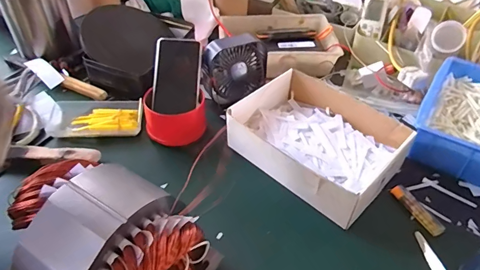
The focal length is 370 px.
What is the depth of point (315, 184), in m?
0.555
